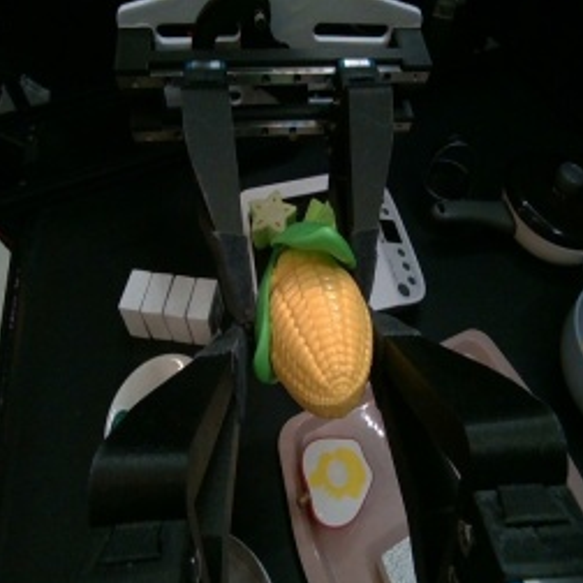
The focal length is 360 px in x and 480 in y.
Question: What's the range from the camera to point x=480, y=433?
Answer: 7 centimetres.

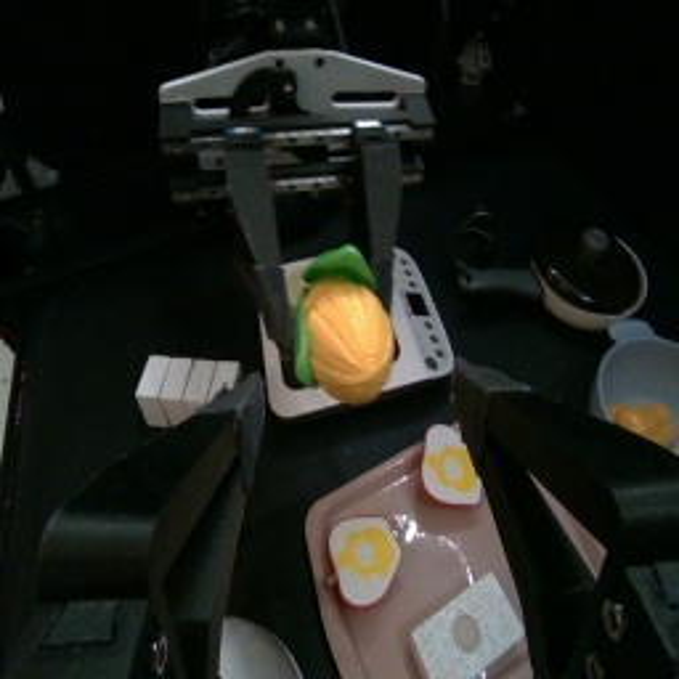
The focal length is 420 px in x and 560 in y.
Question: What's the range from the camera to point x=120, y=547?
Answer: 7 centimetres.

